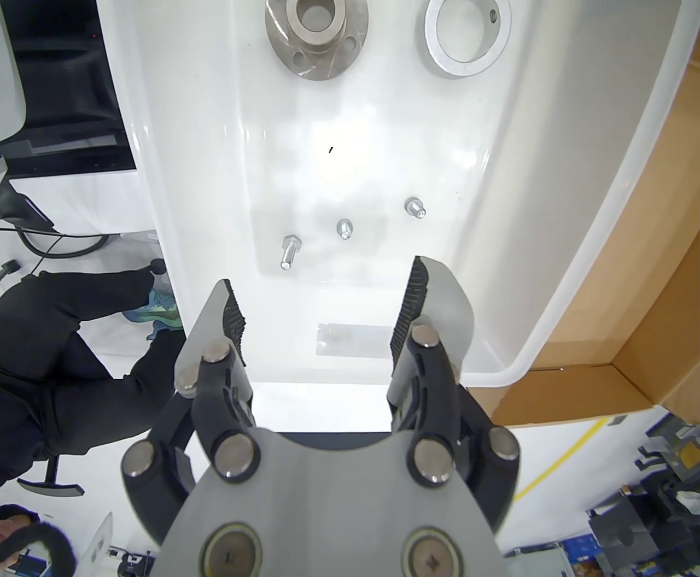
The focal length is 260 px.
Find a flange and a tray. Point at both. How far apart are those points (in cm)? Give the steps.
Flange: pixel (284, 44), depth ≈ 13.9 cm
Tray: pixel (381, 136), depth ≈ 17.3 cm
Offset in the image plane ≈ 6.8 cm
Depth offset = 17.3 − 13.9 = 3.4 cm
Distance = √(offset in the image plane² + depth offset²) = √(6.8² + 3.4²) = 7.6 cm
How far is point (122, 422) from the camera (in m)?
0.70
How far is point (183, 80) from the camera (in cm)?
15.6
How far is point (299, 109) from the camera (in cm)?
16.6
